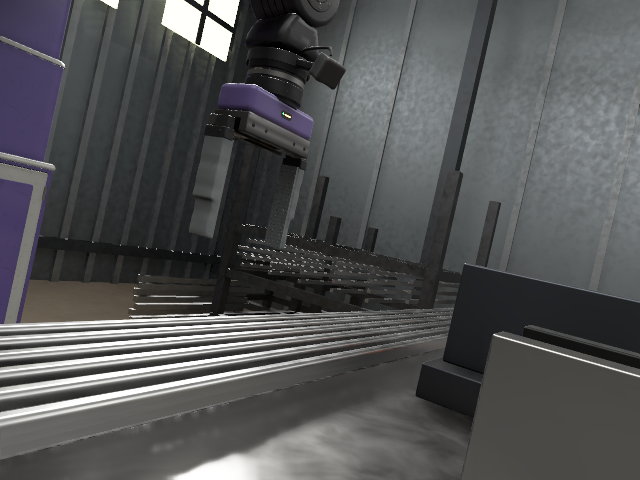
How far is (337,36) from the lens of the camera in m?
5.69

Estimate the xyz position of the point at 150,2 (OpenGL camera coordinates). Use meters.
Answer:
(-1.613, 2.260, -4.812)

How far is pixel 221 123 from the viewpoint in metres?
0.48

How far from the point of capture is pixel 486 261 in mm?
3722

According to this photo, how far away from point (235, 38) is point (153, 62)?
1.19 meters

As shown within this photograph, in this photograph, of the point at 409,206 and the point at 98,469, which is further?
the point at 409,206

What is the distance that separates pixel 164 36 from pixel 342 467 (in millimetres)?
5397

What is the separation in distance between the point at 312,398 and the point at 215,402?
14.4 centimetres

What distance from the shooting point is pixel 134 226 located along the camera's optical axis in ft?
17.11

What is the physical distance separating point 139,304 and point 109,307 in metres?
1.00

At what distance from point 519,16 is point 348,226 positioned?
2555 millimetres

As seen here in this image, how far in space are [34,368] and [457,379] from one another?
0.41 metres

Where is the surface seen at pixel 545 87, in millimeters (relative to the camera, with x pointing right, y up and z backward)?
(1985, 1342, -4451)

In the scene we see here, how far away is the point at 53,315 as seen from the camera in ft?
11.33

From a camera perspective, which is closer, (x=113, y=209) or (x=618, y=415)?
(x=618, y=415)

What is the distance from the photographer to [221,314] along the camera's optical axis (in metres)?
3.68

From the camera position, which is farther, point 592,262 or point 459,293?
point 592,262

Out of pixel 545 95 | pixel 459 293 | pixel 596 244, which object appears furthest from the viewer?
pixel 545 95

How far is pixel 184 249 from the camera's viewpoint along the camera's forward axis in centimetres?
585.1

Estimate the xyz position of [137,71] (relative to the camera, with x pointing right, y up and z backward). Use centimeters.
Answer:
(-177.0, 163.4, -490.4)

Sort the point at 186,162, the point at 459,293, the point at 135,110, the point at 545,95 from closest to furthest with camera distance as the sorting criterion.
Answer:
the point at 459,293 < the point at 545,95 < the point at 135,110 < the point at 186,162

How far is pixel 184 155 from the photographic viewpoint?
5.59m

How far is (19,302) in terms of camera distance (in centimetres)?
116.3
